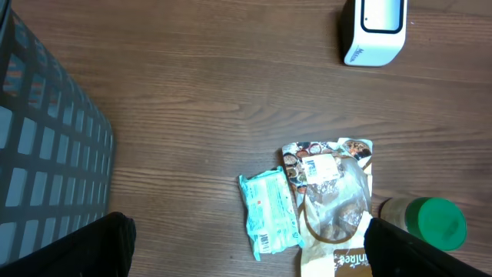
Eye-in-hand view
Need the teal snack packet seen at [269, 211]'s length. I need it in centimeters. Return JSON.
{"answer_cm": 11.4}
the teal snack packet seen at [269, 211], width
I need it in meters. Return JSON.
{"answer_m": 0.069}
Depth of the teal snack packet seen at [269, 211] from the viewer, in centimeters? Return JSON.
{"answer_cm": 36.2}
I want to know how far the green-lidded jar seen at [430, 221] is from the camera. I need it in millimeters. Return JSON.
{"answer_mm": 317}
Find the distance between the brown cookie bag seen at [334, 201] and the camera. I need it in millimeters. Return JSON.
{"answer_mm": 369}
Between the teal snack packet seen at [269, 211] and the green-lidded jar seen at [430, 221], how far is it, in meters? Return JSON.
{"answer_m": 0.208}
